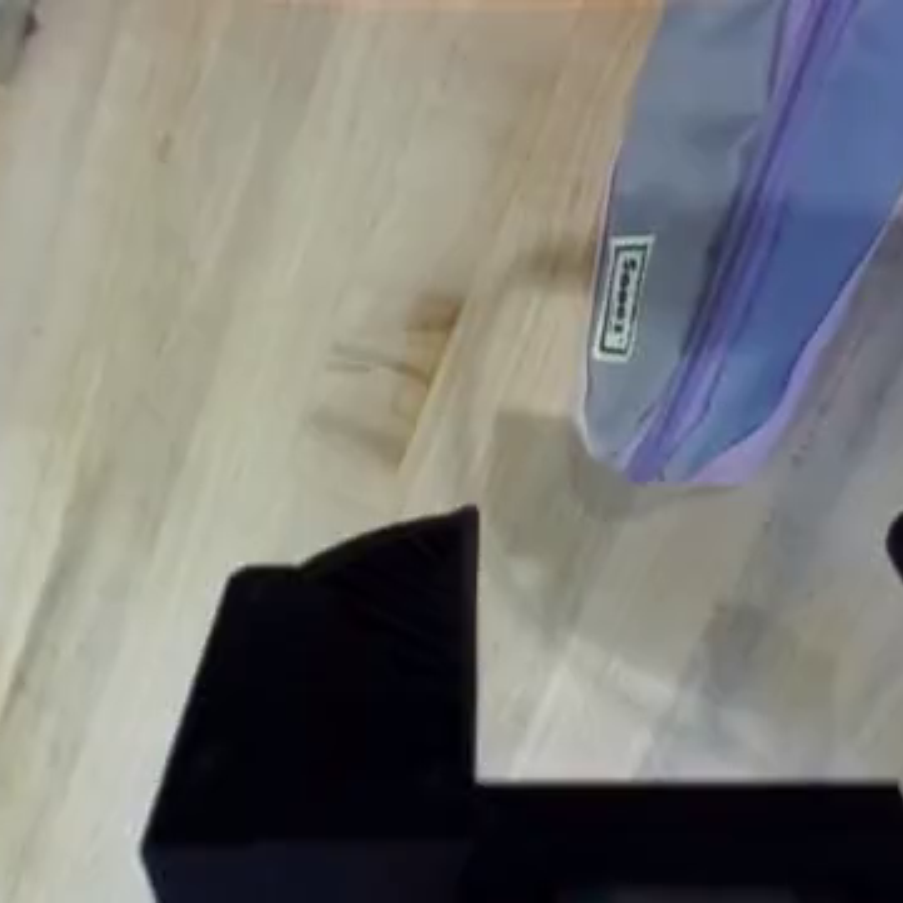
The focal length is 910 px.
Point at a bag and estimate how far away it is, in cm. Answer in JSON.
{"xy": [763, 229], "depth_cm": 24.6}
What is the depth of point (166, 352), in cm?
39.4
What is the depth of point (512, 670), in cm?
37.2
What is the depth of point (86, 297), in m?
0.401
